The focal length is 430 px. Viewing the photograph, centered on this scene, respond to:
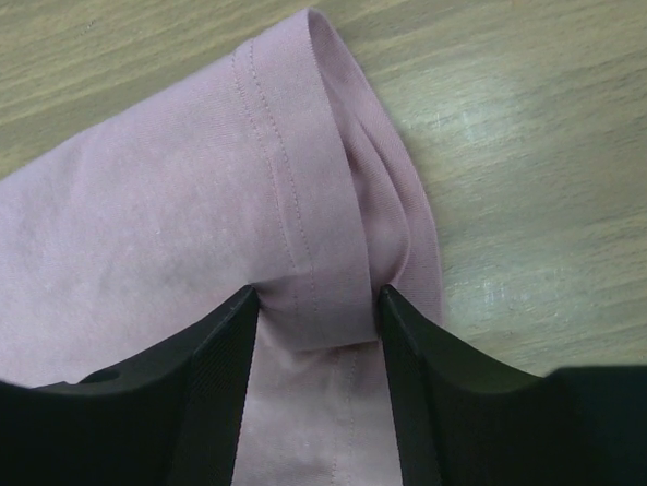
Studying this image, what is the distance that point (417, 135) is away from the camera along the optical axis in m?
0.144

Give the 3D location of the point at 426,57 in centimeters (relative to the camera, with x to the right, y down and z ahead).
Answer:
(3.4, -6.1, 13.9)

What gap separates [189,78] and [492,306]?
129 mm

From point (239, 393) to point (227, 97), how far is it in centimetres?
8.7

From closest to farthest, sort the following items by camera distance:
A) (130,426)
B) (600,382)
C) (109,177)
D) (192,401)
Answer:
(600,382) → (130,426) → (192,401) → (109,177)

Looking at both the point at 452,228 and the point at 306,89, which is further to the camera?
the point at 452,228

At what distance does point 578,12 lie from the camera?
130 millimetres

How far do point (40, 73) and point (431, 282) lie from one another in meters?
0.161

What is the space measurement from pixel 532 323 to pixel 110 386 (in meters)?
0.135

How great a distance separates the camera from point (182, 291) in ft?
0.481

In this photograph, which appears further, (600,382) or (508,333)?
(508,333)

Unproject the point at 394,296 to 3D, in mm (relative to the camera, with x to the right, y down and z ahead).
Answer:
(22, 16, 132)

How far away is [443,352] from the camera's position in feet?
0.288

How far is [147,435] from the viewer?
0.064m

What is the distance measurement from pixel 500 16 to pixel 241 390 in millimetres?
140

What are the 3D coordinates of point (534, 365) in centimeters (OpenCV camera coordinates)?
(7.5, 4.4, 15.1)

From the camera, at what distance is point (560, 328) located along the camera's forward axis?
14.8cm

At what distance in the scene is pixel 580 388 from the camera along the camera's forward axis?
0.033 metres

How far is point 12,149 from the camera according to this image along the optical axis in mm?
165

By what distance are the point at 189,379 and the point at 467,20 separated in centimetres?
13.3

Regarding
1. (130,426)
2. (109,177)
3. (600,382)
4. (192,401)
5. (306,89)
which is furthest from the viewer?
(109,177)

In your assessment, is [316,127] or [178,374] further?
[316,127]

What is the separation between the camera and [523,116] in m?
0.138
